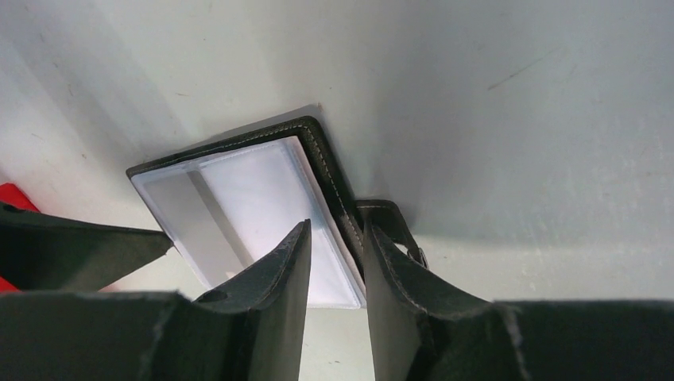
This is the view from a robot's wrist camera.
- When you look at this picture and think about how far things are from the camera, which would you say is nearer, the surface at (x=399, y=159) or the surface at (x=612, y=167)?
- the surface at (x=612, y=167)
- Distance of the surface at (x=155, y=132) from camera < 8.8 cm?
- no
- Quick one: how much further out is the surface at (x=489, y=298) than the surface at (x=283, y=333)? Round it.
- about 7 cm
